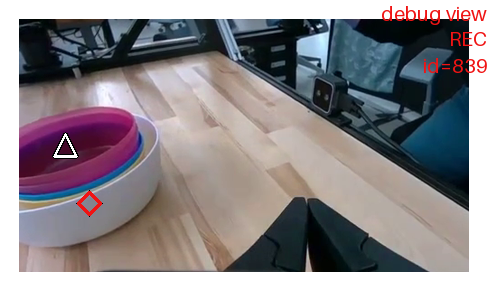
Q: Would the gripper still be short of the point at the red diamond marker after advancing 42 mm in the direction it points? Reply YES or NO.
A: YES
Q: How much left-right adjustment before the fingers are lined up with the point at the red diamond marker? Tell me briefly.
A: Estimate: 159 mm to the left.
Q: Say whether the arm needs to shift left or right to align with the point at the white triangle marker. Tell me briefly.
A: For the point at the white triangle marker, it's left.
